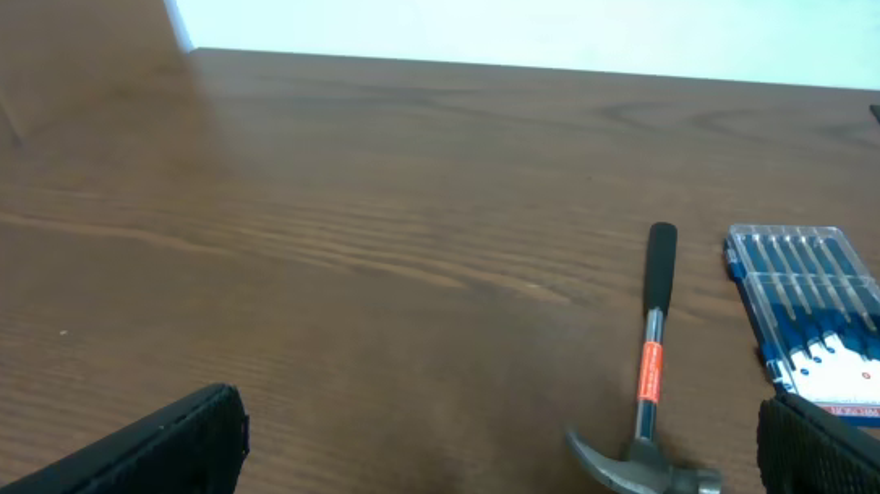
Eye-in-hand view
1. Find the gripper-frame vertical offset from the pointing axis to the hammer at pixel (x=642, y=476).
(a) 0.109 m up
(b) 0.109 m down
b
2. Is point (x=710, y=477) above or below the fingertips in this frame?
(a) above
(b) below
b
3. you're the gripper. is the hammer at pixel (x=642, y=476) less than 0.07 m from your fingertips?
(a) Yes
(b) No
b
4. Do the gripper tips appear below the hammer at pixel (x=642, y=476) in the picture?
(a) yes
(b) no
b
